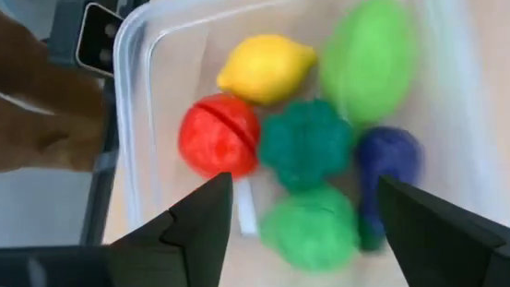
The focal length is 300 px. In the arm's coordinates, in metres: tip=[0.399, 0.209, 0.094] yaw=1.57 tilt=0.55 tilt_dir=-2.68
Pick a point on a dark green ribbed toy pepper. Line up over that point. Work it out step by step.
Dark green ribbed toy pepper: pixel (305, 142)
Where the gripper would land: (317, 183)
Error right in the picture: about -0.004 m
Error up in the picture: about 0.020 m
Picture right, in the arm's axes = (cos(yaw), sin(yaw)) = (cos(1.57), sin(1.57)) = (0.001, 1.000)
Picture up, in the arm's axes = (-sin(yaw), cos(yaw)) = (-1.000, 0.001)
Move = error right * picture right + error up * picture up = -0.004 * (0.001, 1.000) + 0.020 * (-1.000, 0.001) = (-0.020, -0.004) m
Target = tip + move = (0.399, 0.209) + (-0.020, -0.004) = (0.379, 0.205) m
Length of the move = sqrt((-0.020)^2 + (-0.004)^2) = 0.02040 m
Lined up before the move (within 0.02 m)? 0.02040 >= 0.02, so no
